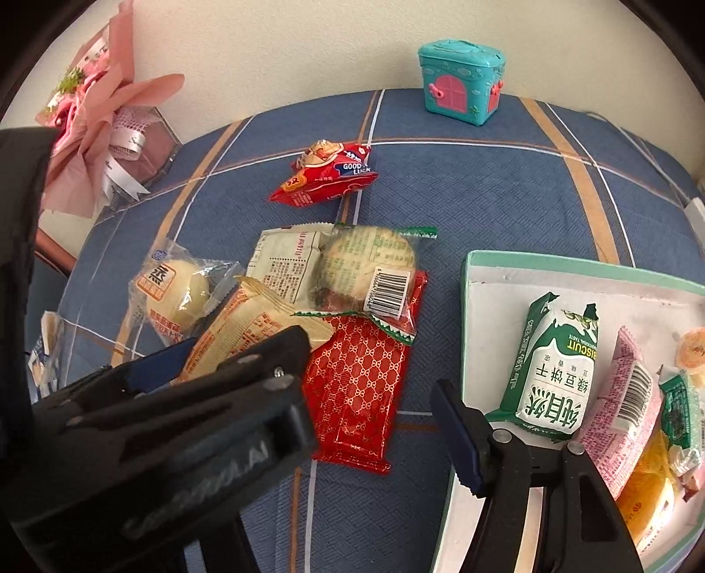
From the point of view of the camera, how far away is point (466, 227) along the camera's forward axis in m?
0.17

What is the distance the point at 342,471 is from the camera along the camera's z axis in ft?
0.43

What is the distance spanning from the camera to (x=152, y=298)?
0.486 ft

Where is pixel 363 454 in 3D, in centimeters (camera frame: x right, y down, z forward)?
(0.3, 7.3, 12.3)

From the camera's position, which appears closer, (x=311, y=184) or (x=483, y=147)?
(x=311, y=184)

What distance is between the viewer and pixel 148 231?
0.865ft

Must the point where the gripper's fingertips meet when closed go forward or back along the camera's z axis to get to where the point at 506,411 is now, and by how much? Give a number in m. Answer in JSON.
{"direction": "back", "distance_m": 0.020}

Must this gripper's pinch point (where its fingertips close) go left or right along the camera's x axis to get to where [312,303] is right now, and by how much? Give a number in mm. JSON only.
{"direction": "left", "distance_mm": 25}

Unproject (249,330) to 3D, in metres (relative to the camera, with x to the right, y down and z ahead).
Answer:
(-0.055, 0.010, 0.131)

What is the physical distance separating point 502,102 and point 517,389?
34.4 centimetres

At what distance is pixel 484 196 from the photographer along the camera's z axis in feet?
0.57

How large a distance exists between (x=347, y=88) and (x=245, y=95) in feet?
0.52

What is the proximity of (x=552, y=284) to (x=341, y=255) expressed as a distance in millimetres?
132

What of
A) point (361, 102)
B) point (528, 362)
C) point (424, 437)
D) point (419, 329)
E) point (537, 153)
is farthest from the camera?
point (361, 102)

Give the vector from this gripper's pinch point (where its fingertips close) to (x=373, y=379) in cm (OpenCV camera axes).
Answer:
(0.7, -0.1, 0.8)

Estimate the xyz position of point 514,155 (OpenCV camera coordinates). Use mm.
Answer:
(142, -140, 184)

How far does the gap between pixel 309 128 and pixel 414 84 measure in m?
0.16

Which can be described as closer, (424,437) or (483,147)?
(424,437)

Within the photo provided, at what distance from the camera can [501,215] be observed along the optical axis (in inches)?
6.52

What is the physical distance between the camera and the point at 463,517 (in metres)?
0.10

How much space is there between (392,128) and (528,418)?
269mm

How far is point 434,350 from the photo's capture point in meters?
0.14

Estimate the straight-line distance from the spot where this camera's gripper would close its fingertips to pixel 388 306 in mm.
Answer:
41

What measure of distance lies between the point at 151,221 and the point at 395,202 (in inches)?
12.59

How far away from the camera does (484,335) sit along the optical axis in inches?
5.54

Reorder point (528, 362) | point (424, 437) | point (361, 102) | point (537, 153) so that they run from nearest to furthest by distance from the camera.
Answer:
point (528, 362) → point (424, 437) → point (537, 153) → point (361, 102)

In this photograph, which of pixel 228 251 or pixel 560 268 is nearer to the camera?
pixel 560 268
